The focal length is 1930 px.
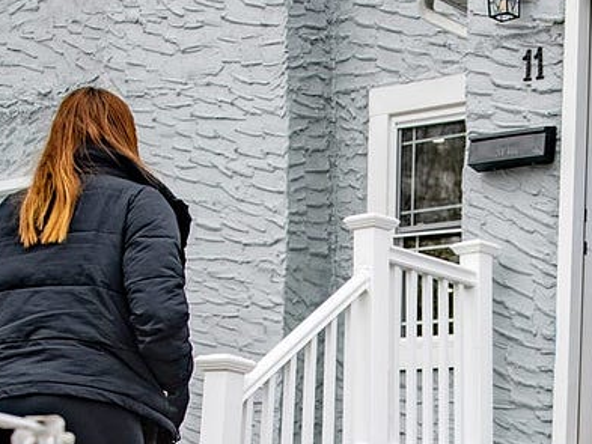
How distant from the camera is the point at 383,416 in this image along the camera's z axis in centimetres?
667

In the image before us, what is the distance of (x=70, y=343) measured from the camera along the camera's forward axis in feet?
13.5

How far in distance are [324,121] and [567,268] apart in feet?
8.16

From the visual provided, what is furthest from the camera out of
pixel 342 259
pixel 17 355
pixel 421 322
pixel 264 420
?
pixel 342 259

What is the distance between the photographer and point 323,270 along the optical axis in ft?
29.6

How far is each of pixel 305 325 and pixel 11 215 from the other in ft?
7.57

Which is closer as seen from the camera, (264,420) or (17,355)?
(17,355)

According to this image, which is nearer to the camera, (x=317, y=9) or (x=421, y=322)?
(x=421, y=322)

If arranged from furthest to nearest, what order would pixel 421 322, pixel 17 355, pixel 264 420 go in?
pixel 421 322 > pixel 264 420 > pixel 17 355

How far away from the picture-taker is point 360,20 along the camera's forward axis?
9289 mm

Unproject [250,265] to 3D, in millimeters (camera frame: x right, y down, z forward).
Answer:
(-207, 202, 9019)

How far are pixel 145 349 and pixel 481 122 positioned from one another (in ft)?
11.7

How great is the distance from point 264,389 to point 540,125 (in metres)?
1.55

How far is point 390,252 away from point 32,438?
4710mm

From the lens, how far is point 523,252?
23.6 ft

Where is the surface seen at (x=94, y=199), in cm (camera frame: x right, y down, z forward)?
(-44, -5, 425)

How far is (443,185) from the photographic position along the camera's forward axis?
8.72m

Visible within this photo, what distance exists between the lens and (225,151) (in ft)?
30.5

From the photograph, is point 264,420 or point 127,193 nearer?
point 127,193

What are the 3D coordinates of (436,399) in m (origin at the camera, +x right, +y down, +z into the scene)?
(0.57, 0.72, 7.87)

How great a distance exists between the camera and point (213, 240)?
9.24 metres

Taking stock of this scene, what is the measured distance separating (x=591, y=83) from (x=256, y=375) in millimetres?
1818

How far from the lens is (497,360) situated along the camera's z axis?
7155 mm
